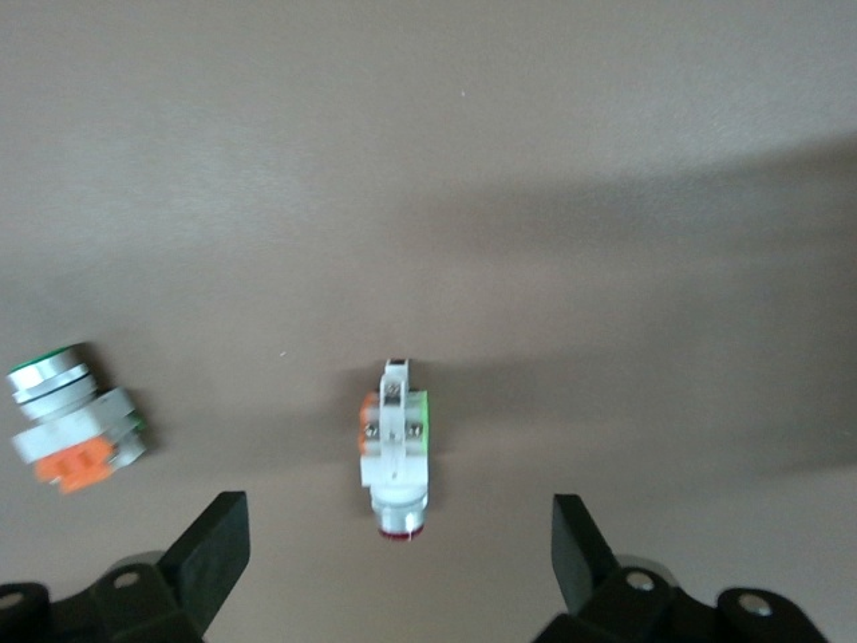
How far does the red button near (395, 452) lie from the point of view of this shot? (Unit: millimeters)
about 228 mm

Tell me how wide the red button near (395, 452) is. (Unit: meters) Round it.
about 0.03 m

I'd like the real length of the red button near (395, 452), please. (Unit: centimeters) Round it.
about 8 cm

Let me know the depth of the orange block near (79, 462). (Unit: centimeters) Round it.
about 24 cm

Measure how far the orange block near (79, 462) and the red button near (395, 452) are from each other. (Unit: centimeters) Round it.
about 15 cm

